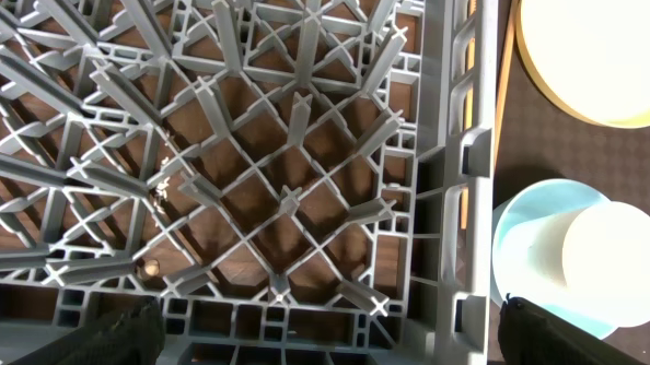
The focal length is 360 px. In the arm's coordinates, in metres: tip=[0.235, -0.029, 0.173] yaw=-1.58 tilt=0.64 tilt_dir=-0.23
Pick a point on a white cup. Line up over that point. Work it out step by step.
White cup: at (592, 258)
Going straight down, the gripper lands at: (289, 275)
Error right in the picture ~ 0.175 m
Error up in the picture ~ 0.016 m
Picture right, in the arm's axes = (cos(yaw), sin(yaw)) = (cos(-1.58), sin(-1.58)) = (-0.009, -1.000)
Picture up, in the arm's axes = (-sin(yaw), cos(yaw)) = (1.000, -0.009)
Move = error right * picture right + error up * picture up = 0.175 * (-0.009, -1.000) + 0.016 * (1.000, -0.009) = (0.014, -0.175) m
Target = tip + move = (0.235, -0.029) + (0.014, -0.175) = (0.249, -0.204) m
Distance to move = sqrt(0.014**2 + (-0.175)**2) = 0.176 m
Lined up before the move (within 0.02 m)? 0.176 >= 0.02, so no
